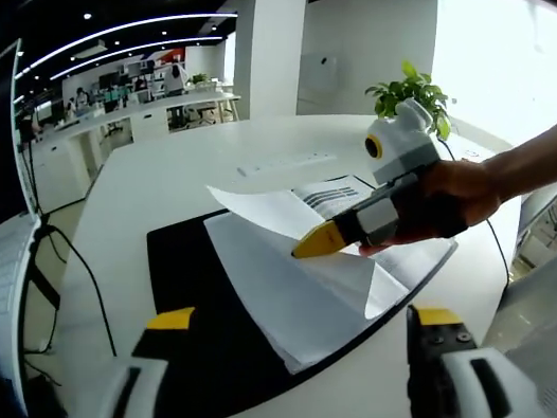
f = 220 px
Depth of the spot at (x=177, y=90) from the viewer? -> approx. 3.622 m
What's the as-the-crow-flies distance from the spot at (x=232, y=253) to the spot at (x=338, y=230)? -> approx. 0.189 m
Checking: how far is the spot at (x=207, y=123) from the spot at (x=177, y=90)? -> approx. 0.973 m
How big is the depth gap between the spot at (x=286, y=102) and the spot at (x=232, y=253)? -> approx. 2.562 m
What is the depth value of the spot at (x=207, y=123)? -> approx. 3.925 m
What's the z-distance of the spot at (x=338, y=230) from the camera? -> approx. 0.183 m
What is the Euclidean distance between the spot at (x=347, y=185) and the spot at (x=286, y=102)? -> approx. 2.797 m
